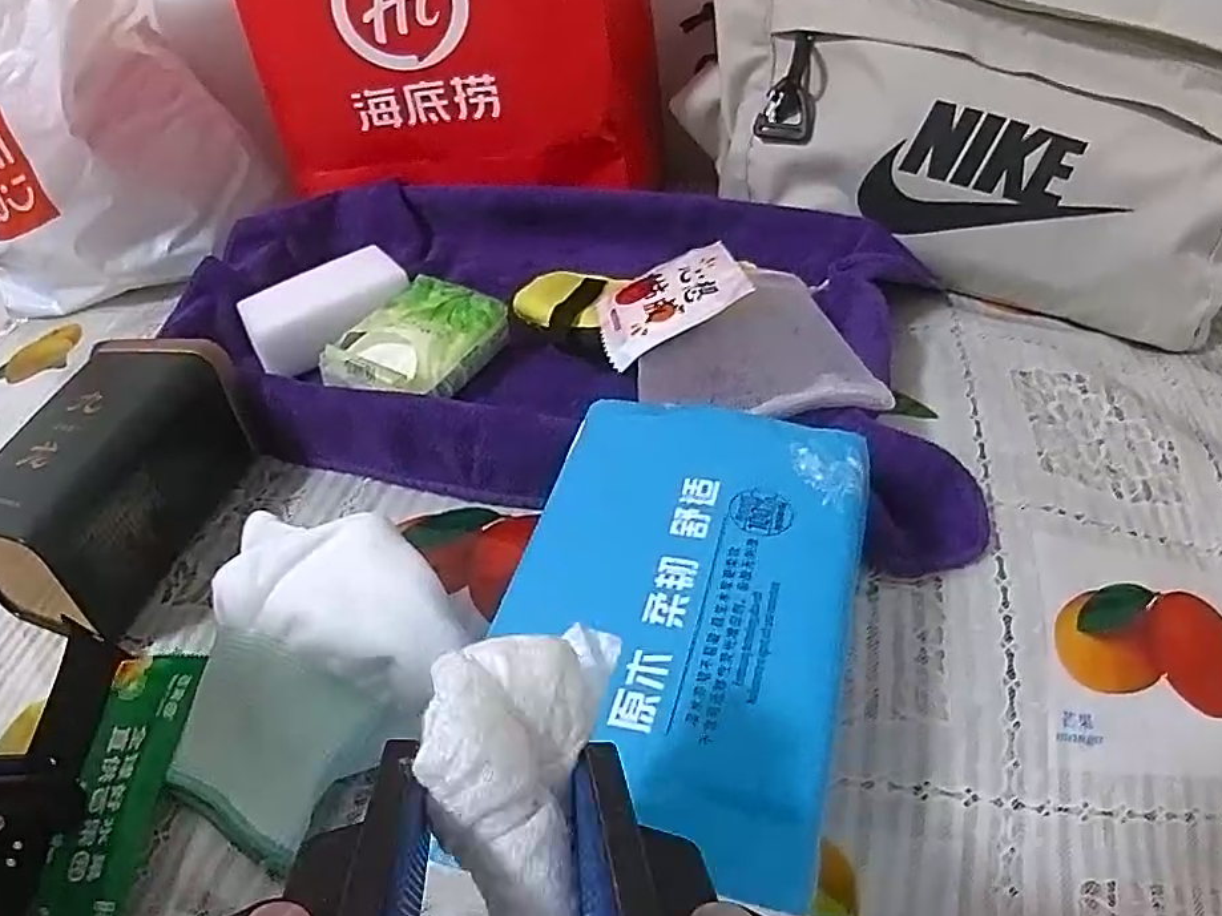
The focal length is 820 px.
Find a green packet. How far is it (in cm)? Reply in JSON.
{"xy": [95, 863], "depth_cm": 21.6}
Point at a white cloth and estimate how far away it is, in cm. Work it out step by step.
Location: (346, 593)
Endpoints: (316, 664), (387, 520)
Apparent span = √((387 − 316)² + (664 − 520)²) = 161 px
Real span ≈ 5.2 cm
Distance from the camera = focal length × real span ÷ apparent span = 820 × 5.2 ÷ 161 = 26.5 cm
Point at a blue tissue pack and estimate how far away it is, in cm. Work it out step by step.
Location: (693, 533)
Endpoints: (494, 622), (841, 673)
Apparent span = √((841 − 494)² + (673 − 622)²) = 351 px
Real span ≈ 8.4 cm
Distance from the camera = focal length × real span ÷ apparent span = 820 × 8.4 ÷ 351 = 19.6 cm
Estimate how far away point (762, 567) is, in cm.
19.1
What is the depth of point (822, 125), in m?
0.351
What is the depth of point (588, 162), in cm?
42.3
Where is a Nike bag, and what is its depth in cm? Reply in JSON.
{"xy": [1084, 161], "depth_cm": 28.4}
